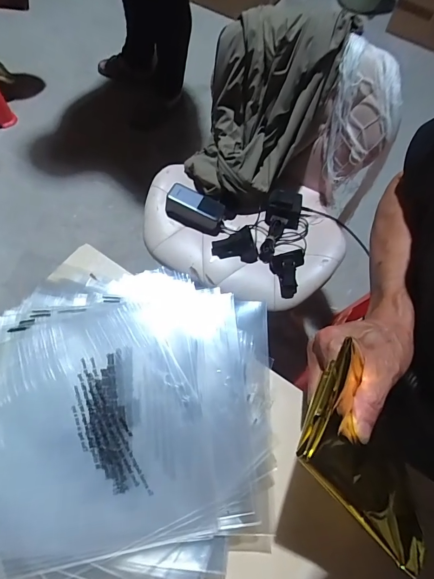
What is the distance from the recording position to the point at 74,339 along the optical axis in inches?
13.48

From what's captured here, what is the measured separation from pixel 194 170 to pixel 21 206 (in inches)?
34.94

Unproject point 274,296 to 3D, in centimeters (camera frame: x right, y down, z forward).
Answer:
(12.6, 1.5, 78.9)

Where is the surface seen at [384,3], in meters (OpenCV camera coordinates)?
(0.871, -1.480, 1.871)

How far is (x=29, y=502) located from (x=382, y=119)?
2.675 ft

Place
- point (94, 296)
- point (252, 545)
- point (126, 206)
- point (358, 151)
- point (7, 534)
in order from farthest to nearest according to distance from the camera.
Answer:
point (126, 206)
point (358, 151)
point (94, 296)
point (252, 545)
point (7, 534)

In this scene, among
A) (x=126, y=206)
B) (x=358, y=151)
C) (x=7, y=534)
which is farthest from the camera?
(x=126, y=206)

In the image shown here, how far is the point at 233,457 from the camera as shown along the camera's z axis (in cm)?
31.3

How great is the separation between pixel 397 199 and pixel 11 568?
0.521 meters

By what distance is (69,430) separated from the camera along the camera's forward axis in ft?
1.020

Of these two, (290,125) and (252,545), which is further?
(290,125)

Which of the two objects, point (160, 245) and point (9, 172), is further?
point (9, 172)

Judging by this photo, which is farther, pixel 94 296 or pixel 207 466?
pixel 94 296

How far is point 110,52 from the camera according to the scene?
191.8cm

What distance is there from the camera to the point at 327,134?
82.4 centimetres

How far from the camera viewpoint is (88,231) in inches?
54.51

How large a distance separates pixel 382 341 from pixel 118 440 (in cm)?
24.5

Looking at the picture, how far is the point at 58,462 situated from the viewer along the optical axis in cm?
30.1

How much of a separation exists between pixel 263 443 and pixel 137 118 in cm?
144.3

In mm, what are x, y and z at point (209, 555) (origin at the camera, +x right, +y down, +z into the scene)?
(-6, 204, 277)

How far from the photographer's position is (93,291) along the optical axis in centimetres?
36.7

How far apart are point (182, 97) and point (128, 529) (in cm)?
170.0

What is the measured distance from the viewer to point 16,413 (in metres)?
0.315
